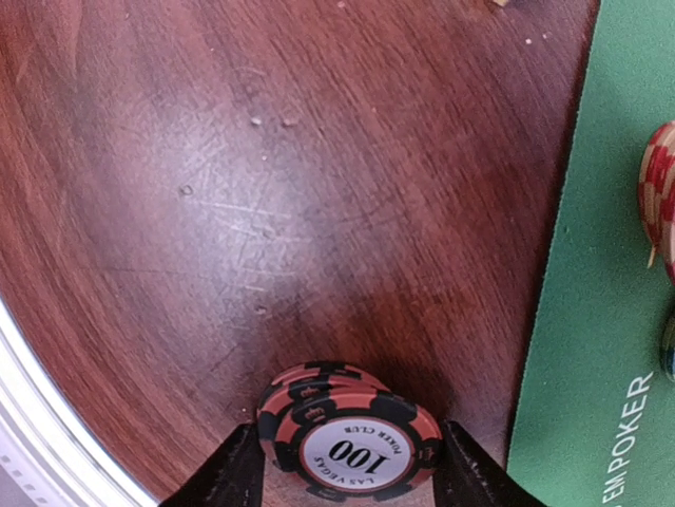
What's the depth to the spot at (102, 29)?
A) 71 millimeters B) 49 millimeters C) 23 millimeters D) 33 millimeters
A)
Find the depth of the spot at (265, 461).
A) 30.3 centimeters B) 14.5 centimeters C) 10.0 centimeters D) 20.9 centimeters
C)
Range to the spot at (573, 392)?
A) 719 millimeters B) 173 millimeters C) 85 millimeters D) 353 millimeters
C)
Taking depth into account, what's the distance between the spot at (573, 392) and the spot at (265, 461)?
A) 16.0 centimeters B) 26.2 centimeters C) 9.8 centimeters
C)
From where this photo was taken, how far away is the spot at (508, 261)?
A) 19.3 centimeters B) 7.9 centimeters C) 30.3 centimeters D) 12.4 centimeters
B)
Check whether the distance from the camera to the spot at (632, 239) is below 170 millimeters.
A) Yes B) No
A)
